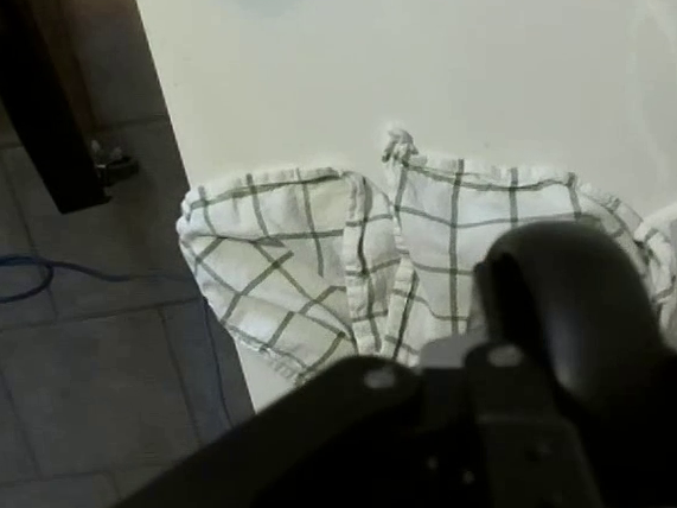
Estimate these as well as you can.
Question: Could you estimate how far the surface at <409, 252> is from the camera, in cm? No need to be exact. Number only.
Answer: 57

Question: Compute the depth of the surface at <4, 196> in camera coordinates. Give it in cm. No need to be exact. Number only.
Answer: 142

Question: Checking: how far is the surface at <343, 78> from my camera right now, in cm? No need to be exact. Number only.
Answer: 56

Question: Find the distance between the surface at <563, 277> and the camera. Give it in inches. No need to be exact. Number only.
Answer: 6

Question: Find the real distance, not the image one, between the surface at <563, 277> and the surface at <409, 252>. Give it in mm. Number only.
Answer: 425

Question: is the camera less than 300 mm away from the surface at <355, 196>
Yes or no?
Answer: no

